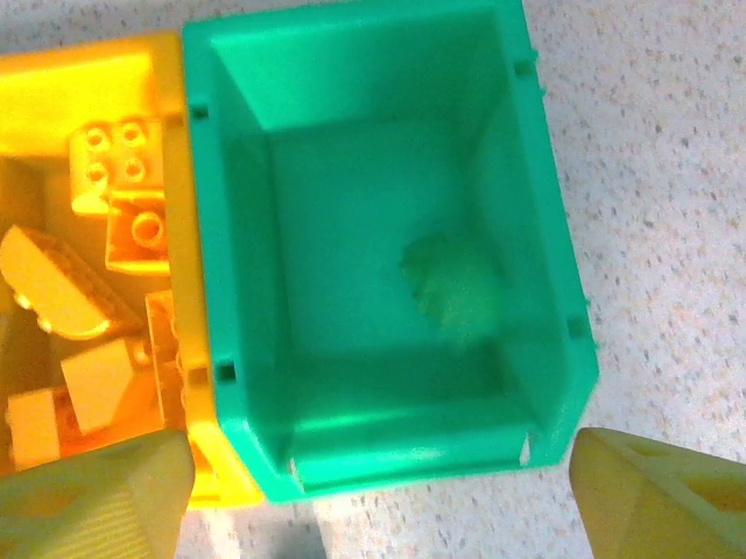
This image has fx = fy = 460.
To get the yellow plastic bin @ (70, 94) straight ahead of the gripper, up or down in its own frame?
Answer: Up
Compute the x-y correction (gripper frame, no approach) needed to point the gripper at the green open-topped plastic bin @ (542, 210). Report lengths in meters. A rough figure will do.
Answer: Right by 0.05 m / up by 0.03 m
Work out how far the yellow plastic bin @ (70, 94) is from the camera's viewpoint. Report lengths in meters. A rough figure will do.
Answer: 0.18 m
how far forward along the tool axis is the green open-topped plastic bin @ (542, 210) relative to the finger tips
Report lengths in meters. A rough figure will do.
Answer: 0.08 m
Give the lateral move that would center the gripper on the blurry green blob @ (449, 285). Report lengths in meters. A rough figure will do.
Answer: Right by 0.03 m
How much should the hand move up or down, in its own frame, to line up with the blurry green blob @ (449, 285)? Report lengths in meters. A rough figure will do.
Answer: Down by 0.02 m
